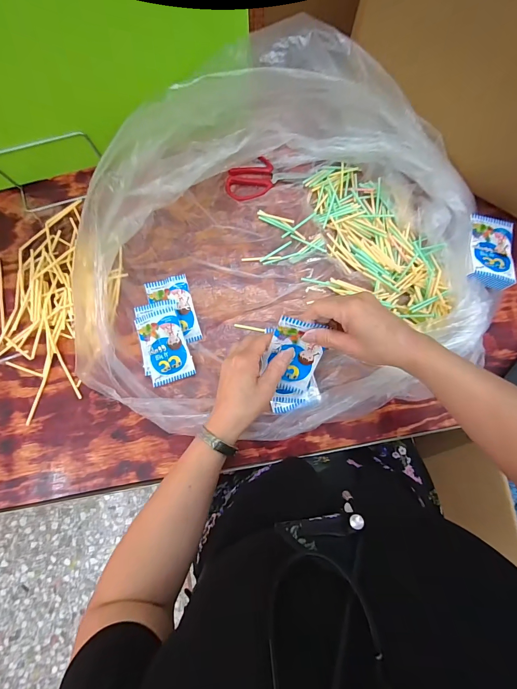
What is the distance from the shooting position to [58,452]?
18.10 inches

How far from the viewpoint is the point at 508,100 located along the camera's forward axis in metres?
0.389

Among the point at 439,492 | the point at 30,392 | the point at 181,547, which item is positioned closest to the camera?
the point at 181,547

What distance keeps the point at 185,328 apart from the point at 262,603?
0.349 m

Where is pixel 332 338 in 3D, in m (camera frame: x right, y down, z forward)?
(0.083, -0.007, 0.352)

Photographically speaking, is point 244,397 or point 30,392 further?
point 30,392

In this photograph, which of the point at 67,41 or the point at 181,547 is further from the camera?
the point at 67,41

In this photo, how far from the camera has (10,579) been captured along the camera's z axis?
1.005m

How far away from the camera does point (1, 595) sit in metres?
0.996

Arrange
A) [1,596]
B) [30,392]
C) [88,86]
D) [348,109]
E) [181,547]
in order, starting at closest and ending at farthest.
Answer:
[181,547]
[348,109]
[30,392]
[88,86]
[1,596]

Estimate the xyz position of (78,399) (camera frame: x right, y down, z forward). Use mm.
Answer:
(-267, 81, 464)

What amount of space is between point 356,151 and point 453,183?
5.62 inches

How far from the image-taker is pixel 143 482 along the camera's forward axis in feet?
1.484

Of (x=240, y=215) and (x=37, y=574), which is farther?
(x=37, y=574)

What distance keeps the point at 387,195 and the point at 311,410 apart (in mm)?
358

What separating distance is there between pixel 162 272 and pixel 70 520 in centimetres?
98.7

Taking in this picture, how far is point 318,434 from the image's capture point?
45.5cm

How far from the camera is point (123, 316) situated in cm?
47.5

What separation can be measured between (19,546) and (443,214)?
4.741 feet

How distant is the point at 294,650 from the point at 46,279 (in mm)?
535

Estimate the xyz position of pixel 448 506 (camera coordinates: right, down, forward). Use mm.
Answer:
(348, 298, 576)

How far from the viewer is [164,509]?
0.325m

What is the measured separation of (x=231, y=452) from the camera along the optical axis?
1.141 feet
